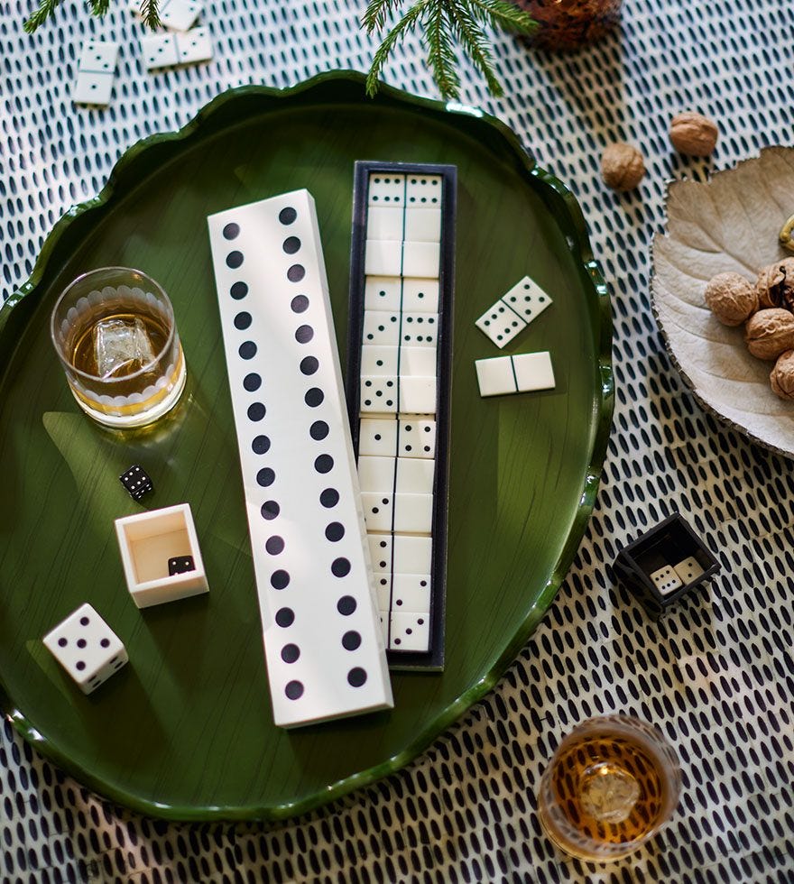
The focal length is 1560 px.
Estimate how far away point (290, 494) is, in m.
1.013
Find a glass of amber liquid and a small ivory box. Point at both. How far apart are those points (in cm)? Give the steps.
Glass of amber liquid: pixel (119, 346), depth ≈ 103.9 cm
Small ivory box: pixel (157, 553), depth ≈ 101.6 cm
Gap in the image plane ≈ 13.9 cm
Depth gap = 103.9 − 101.6 = 2.3 cm
Distance = √(gap in the image plane² + depth gap²) = √(13.9² + 2.3²) = 14.1 cm
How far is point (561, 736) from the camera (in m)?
1.056
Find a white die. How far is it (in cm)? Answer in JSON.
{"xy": [87, 648], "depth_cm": 98.4}
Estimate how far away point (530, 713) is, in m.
1.059
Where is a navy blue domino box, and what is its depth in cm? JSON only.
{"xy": [440, 381], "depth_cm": 105.5}
